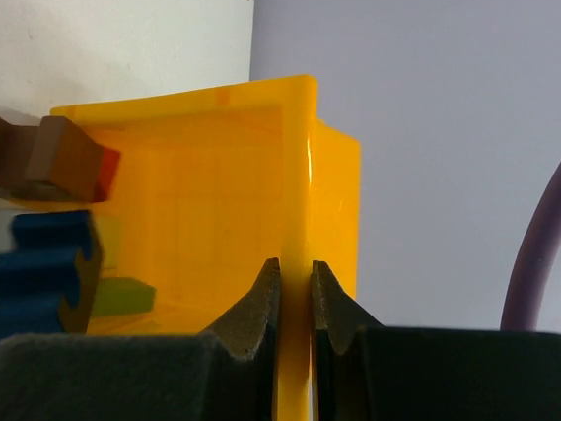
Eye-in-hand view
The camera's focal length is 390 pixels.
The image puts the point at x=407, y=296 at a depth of 0.599 m.
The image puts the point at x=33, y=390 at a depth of 0.032 m.
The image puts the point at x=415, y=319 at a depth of 0.589 m.
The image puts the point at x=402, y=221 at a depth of 0.595 m.
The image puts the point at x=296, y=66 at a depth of 0.617 m.
